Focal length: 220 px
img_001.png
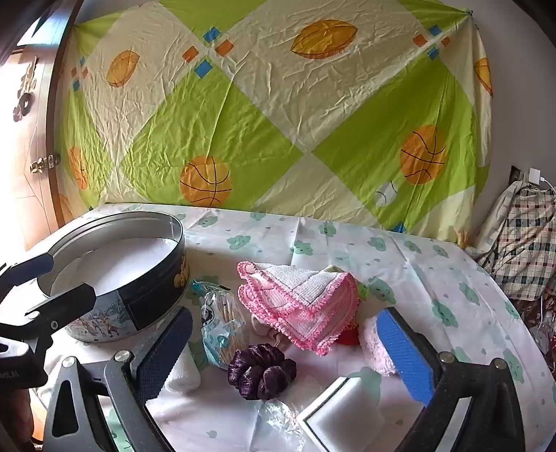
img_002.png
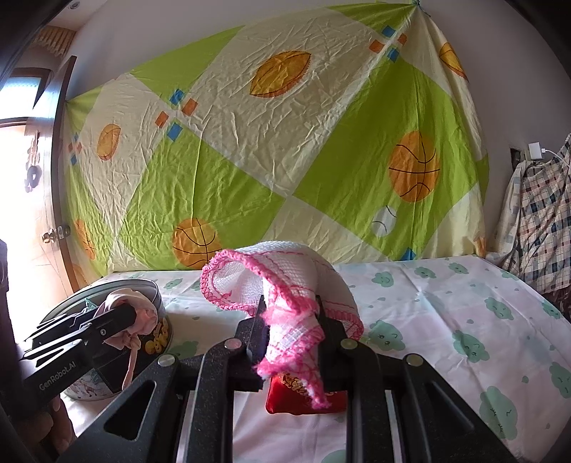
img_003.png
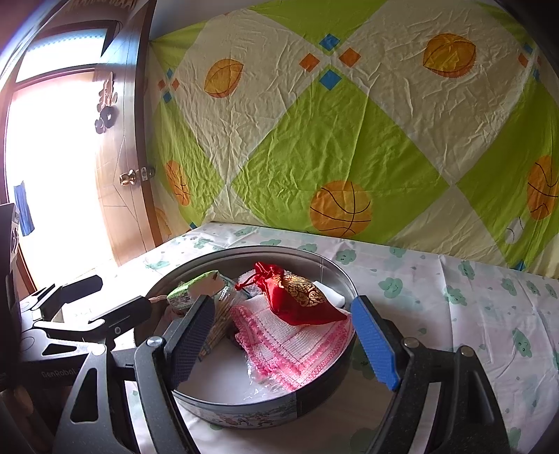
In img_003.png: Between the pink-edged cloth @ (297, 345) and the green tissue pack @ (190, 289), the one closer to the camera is the pink-edged cloth.
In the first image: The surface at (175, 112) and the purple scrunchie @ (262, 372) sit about 57.0 centimetres from each other.
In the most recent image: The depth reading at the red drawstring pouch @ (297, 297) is 18.6 centimetres.
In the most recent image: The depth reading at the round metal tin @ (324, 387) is 15.0 centimetres.
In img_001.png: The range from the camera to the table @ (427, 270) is 37.2 centimetres.
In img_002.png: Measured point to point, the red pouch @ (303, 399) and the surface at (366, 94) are 52.6 centimetres apart.
